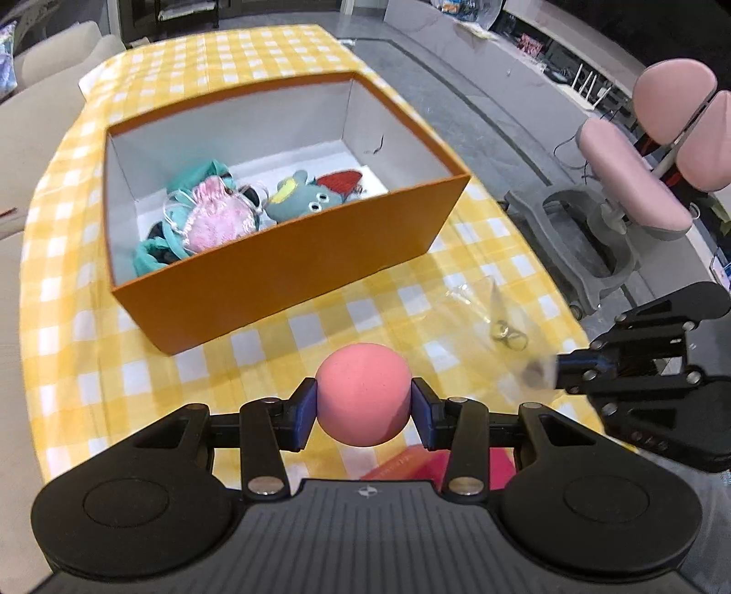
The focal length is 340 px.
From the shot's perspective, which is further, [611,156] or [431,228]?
[611,156]

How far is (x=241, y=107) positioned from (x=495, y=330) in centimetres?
33.6

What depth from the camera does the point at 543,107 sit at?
1.270 metres

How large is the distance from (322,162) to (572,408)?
0.419 meters

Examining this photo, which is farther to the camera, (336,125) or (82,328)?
(336,125)

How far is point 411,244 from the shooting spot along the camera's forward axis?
332mm

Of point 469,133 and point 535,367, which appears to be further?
point 469,133

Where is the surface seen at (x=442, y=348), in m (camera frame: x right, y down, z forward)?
(0.071, 0.042, 0.322)

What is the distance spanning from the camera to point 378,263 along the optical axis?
0.329 m

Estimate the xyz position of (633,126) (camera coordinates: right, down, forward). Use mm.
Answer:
(1240, -835, 1058)

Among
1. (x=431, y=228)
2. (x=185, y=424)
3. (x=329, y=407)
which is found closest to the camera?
(x=185, y=424)

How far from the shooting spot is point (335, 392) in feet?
0.450

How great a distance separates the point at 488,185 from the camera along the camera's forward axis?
1108 millimetres

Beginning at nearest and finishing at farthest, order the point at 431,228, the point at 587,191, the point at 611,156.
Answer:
1. the point at 431,228
2. the point at 611,156
3. the point at 587,191

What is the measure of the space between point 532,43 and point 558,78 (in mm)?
384

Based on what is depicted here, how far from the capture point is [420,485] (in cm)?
6.1

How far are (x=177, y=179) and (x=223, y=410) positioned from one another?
26.3cm

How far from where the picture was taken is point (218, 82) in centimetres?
46.7

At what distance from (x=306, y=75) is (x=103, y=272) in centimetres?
30.7

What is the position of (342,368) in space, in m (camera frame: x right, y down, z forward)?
(-0.011, 0.027, 0.143)

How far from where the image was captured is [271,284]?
258 millimetres

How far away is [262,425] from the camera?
8.7 centimetres

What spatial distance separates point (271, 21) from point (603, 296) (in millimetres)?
2456
